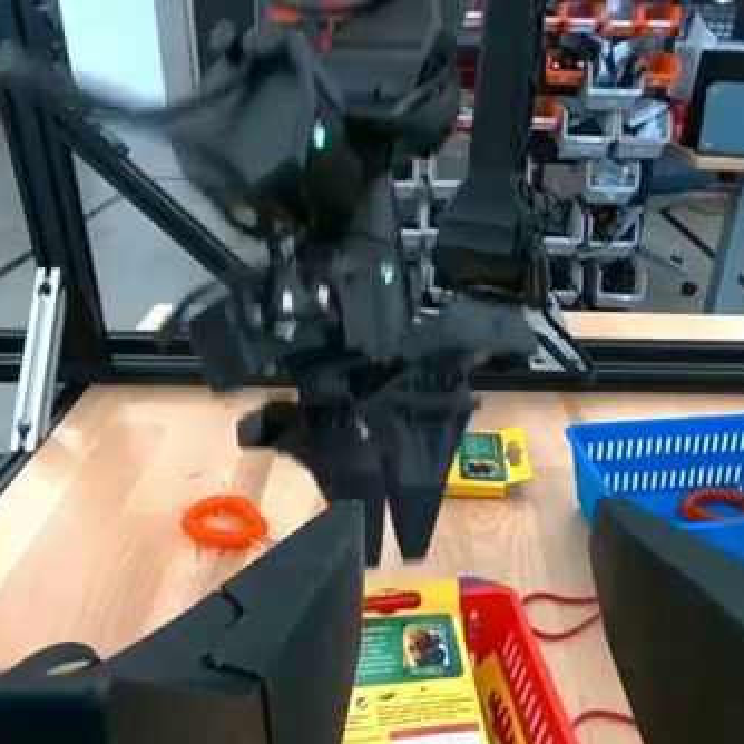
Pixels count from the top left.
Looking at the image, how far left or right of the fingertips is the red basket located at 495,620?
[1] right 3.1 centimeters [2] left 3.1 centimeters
1
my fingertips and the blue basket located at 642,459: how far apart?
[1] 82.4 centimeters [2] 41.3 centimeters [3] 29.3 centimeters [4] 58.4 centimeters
2
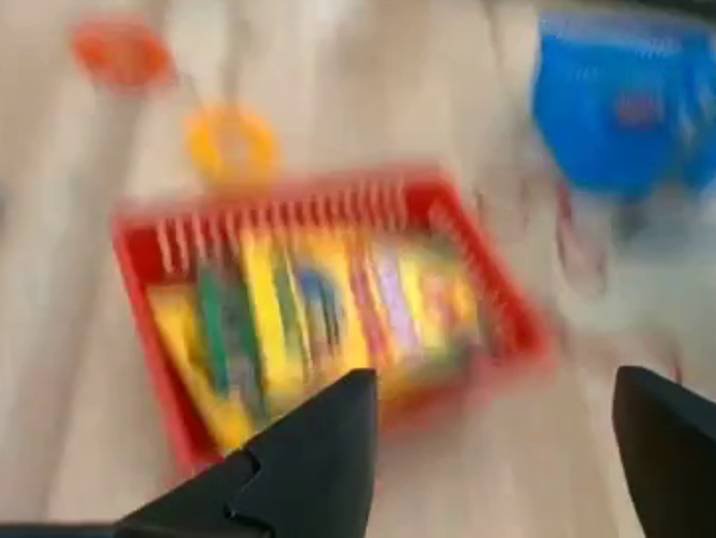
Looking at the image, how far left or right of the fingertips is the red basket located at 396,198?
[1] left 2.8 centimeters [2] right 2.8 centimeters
1
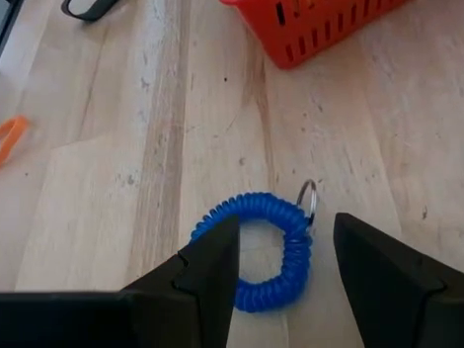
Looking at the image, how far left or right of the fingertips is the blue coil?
left 0.7 centimeters
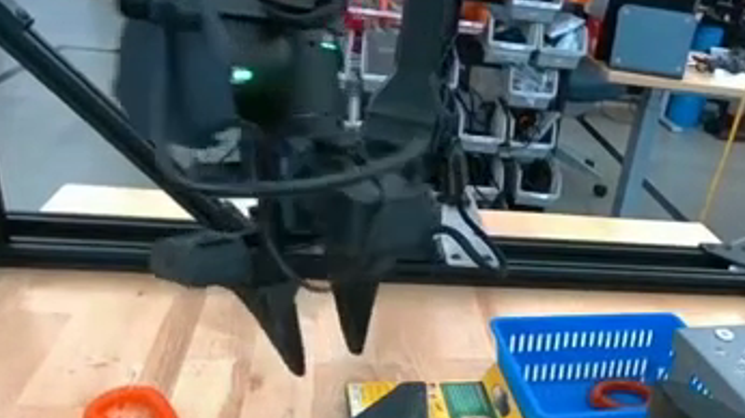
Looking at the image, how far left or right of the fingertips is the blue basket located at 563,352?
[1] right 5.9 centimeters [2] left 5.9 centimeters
1
